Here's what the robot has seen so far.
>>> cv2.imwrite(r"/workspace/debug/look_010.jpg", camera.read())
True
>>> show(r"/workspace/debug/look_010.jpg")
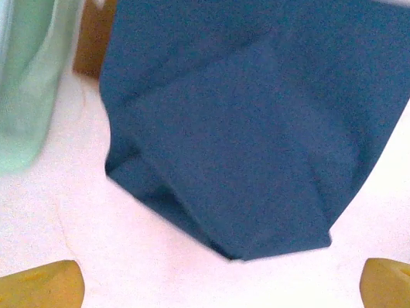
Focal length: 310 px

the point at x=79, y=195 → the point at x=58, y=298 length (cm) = 20
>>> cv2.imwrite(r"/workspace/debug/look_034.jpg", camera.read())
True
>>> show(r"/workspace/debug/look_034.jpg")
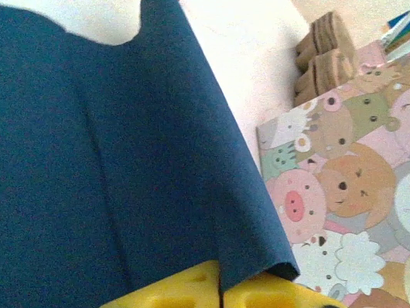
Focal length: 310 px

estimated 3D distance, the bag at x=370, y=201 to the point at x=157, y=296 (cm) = 22
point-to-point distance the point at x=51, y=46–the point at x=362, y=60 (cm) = 54
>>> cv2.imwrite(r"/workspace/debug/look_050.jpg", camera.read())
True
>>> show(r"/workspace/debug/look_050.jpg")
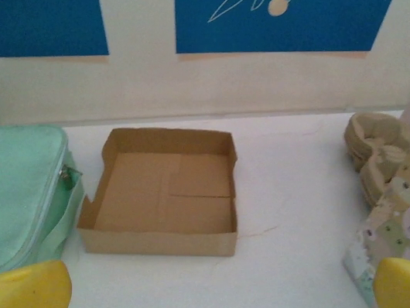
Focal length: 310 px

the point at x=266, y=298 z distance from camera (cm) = 38
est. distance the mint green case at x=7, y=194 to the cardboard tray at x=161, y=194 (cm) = 21
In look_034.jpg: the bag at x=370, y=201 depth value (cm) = 23
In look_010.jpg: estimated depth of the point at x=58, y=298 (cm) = 8
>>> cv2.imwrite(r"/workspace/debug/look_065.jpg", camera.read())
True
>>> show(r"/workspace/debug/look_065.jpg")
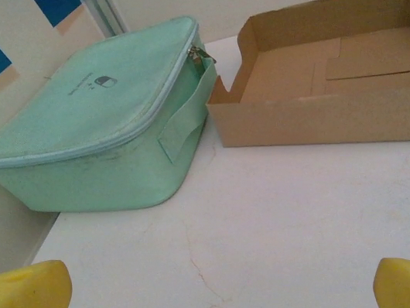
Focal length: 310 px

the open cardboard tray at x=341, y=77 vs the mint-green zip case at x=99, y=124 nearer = mint-green zip case
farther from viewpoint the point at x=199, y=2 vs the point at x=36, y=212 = point at x=199, y=2
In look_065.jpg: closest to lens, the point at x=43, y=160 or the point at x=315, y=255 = point at x=315, y=255
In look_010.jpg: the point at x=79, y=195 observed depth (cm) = 27
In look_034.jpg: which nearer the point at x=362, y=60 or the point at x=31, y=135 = point at x=31, y=135
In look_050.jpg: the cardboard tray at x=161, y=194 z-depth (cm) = 49
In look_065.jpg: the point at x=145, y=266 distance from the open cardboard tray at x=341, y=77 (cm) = 29
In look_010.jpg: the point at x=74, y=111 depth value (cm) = 27
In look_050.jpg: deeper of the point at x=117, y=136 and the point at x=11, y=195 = point at x=117, y=136
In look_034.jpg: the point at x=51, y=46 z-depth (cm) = 18
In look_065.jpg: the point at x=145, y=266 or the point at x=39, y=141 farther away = point at x=39, y=141
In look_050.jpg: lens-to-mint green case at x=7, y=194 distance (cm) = 38
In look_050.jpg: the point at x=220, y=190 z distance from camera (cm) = 51
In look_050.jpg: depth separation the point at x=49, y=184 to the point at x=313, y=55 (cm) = 24
